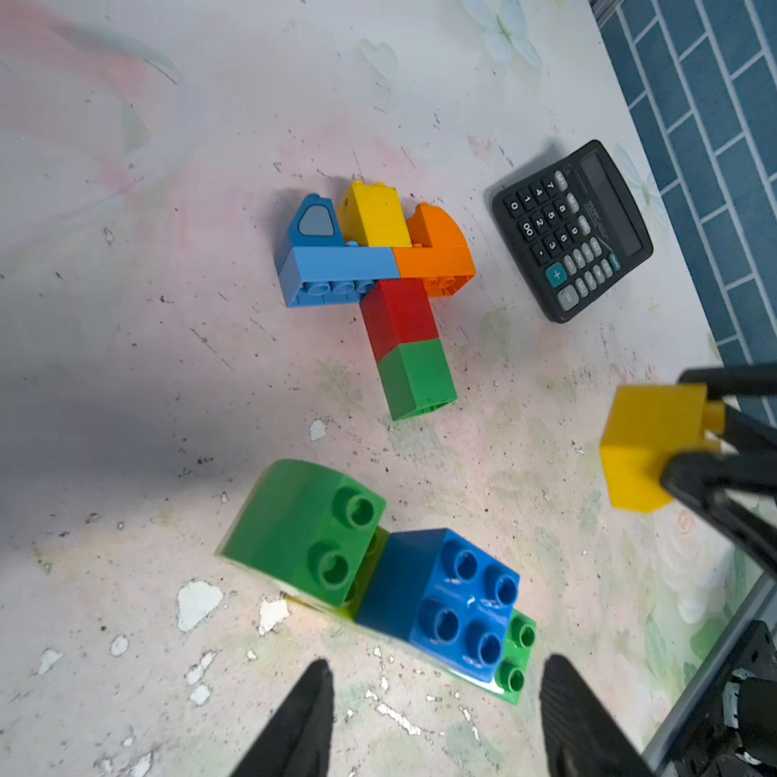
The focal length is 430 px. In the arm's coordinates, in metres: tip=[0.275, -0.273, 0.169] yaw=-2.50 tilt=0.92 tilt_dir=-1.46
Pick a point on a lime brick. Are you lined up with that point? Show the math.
Lime brick: at (416, 373)
Spot straight below the gripper: (268, 605)
Error right in the picture ≈ 0.064 m
Error up in the picture ≈ 0.119 m
Picture right, in the arm's axes = (cos(yaw), sin(yaw)) = (cos(-2.50), sin(-2.50)) = (-0.801, -0.598)
Picture up, in the arm's axes = (-sin(yaw), cos(yaw)) = (0.598, -0.801)
Move = error right * picture right + error up * picture up = 0.064 * (-0.801, -0.598) + 0.119 * (0.598, -0.801) = (0.020, -0.134) m
Goal = tip + move = (0.275, -0.273) + (0.020, -0.134) = (0.295, -0.407) m
Length of the move = sqrt(0.020^2 + (-0.134)^2) = 0.135 m
Lined up (within 0.02 m)? 0.135 >= 0.02, so no
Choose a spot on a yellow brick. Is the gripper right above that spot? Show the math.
Yellow brick: at (372, 217)
Spot straight below the gripper: (268, 605)
Error right in the picture ≈ 0.030 m
Error up in the picture ≈ 0.207 m
Picture right, in the arm's axes = (cos(yaw), sin(yaw)) = (cos(-2.50), sin(-2.50)) = (-0.801, -0.598)
Picture up, in the arm's axes = (-sin(yaw), cos(yaw)) = (0.598, -0.801)
Move = error right * picture right + error up * picture up = 0.030 * (-0.801, -0.598) + 0.207 * (0.598, -0.801) = (0.100, -0.184) m
Goal = tip + move = (0.275, -0.273) + (0.100, -0.184) = (0.375, -0.457) m
Length of the move = sqrt(0.100^2 + (-0.184)^2) = 0.209 m
Lined up (within 0.02 m)? 0.209 >= 0.02, so no
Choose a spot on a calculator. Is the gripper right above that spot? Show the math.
Calculator: at (571, 225)
Spot straight below the gripper: (268, 605)
Error right in the picture ≈ 0.226 m
Error up in the picture ≈ 0.291 m
Picture right, in the arm's axes = (cos(yaw), sin(yaw)) = (cos(-2.50), sin(-2.50)) = (-0.801, -0.598)
Picture up, in the arm's axes = (-sin(yaw), cos(yaw)) = (0.598, -0.801)
Move = error right * picture right + error up * picture up = 0.226 * (-0.801, -0.598) + 0.291 * (0.598, -0.801) = (-0.007, -0.368) m
Goal = tip + move = (0.275, -0.273) + (-0.007, -0.368) = (0.268, -0.641) m
Length of the move = sqrt((-0.007)^2 + (-0.368)^2) = 0.368 m
Lined up (within 0.02 m)? 0.368 >= 0.02, so no
